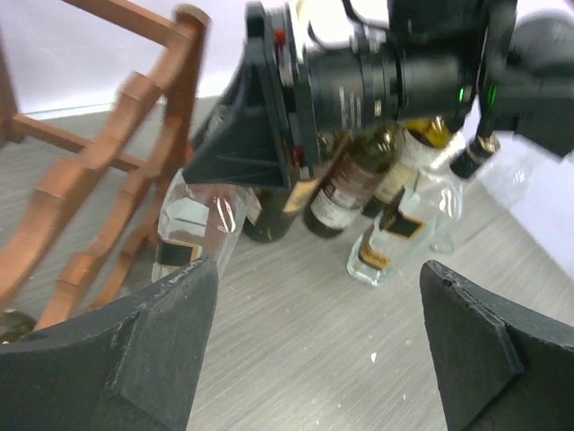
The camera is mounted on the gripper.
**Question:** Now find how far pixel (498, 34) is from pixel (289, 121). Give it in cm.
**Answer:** It comes to 12.8 cm.

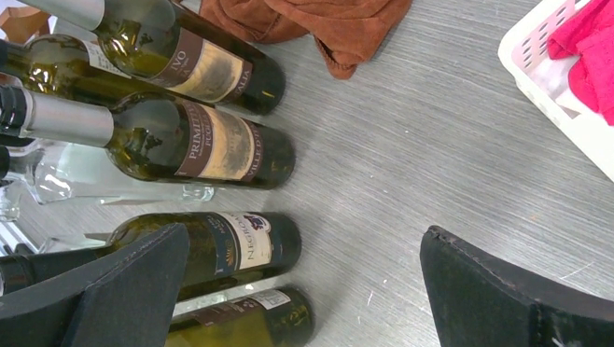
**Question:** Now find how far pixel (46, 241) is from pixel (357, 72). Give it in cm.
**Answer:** It comes to 60.1 cm.

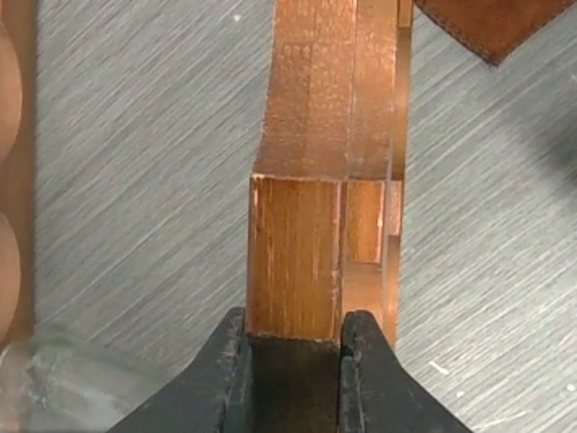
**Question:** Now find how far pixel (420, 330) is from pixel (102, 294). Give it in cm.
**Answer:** It comes to 18.0 cm.

